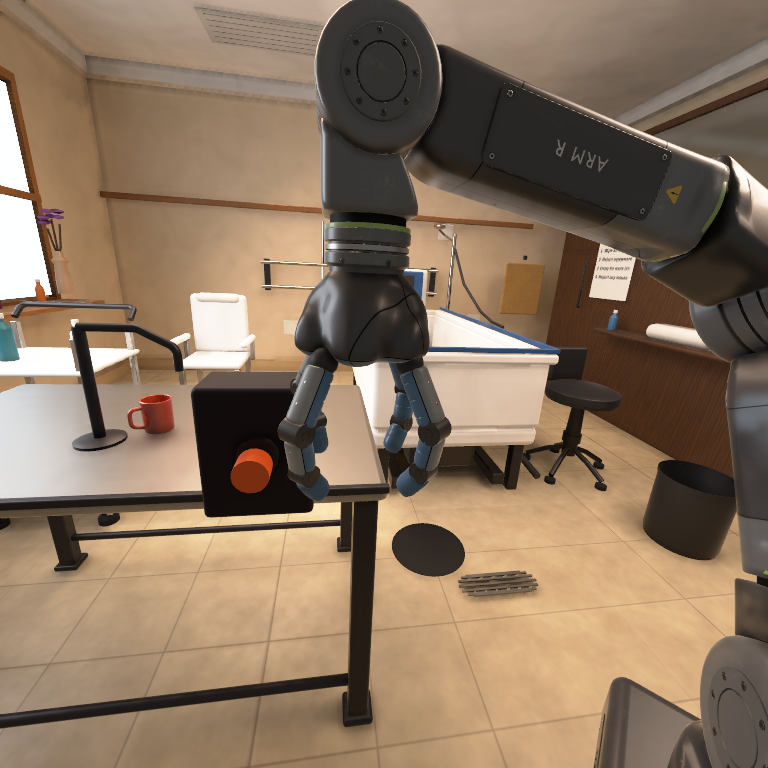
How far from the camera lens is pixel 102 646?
1.268 meters

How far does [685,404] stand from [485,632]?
2459 millimetres

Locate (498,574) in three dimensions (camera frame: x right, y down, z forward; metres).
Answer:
(0.516, 0.858, 1.637)

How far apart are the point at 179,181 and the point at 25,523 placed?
362.6cm

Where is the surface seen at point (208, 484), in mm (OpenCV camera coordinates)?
(-330, 189, 683)

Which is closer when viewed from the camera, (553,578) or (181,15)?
(553,578)

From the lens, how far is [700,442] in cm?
263.3

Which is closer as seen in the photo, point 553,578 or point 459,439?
point 553,578

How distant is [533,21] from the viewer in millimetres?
2678

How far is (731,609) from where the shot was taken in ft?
5.057

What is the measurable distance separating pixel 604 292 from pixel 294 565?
3.566 m

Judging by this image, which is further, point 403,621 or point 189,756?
point 403,621

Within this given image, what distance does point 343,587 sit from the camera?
1.551 metres

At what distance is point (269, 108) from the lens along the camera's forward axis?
3.871 meters

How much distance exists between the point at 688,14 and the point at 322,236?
3402 millimetres

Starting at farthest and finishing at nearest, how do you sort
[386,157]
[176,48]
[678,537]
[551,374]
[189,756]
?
[176,48] → [551,374] → [678,537] → [189,756] → [386,157]

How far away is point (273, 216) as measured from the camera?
418.7 centimetres

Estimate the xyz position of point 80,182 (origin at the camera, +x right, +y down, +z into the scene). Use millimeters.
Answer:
(-2925, -1942, 3500)

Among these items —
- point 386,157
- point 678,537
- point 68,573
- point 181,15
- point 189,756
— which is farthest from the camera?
point 181,15

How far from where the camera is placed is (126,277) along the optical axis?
13.640 ft

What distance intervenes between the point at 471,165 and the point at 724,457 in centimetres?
325.6

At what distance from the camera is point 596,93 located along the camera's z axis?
12.012 feet

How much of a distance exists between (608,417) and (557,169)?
3.884 m
